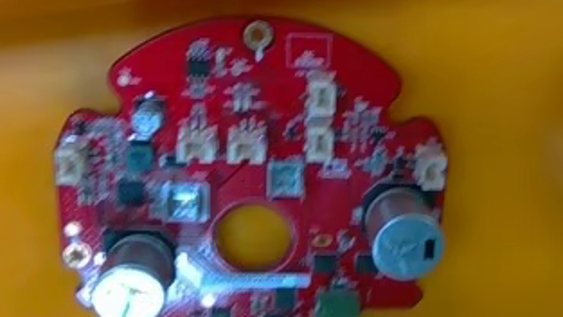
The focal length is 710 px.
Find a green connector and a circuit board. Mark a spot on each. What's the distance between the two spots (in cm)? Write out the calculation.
Green connector: pixel (337, 316), depth ≈ 17.1 cm
Circuit board: pixel (189, 126), depth ≈ 16.2 cm
Difference in the image plane ≈ 5.7 cm
Depth difference = 17.1 - 16.2 = 0.9 cm
Total distance = √(difference in the image plane² + depth difference²) = √(5.7² + 0.9²) = 5.8 cm
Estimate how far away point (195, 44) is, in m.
0.157
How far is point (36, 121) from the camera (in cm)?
17.0
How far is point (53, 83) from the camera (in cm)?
16.8
